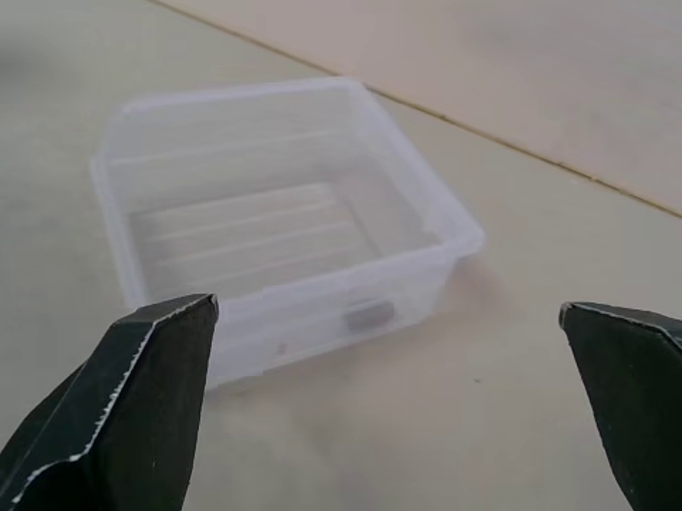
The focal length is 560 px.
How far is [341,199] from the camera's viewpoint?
10.07 inches

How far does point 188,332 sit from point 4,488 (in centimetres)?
3.6

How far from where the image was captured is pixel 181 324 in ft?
0.27

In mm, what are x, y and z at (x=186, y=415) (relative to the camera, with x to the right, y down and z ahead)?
(-23, 24, 85)

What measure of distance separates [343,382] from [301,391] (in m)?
0.01

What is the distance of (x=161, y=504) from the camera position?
0.235 feet

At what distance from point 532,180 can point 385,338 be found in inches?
5.23

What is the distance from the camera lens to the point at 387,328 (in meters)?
0.20

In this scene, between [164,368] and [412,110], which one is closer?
[164,368]

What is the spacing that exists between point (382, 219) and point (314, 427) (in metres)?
0.10

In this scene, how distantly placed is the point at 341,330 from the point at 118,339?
0.433 ft

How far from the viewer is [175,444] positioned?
0.257ft

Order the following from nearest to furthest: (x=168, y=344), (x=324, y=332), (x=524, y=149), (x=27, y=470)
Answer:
(x=27, y=470)
(x=168, y=344)
(x=324, y=332)
(x=524, y=149)

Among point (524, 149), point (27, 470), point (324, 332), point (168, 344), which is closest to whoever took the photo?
point (27, 470)

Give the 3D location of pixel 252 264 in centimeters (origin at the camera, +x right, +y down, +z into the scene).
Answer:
(-3.5, 0.4, 22.1)

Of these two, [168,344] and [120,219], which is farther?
[120,219]

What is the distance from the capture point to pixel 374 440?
6.75 inches

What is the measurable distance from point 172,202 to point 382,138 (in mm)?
110

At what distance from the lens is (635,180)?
0.29 m

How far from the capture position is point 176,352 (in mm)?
81

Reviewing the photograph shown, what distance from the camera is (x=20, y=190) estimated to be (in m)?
0.23

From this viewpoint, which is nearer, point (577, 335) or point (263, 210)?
point (577, 335)

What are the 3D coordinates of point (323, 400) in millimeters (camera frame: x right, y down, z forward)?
(-6, 47, 181)
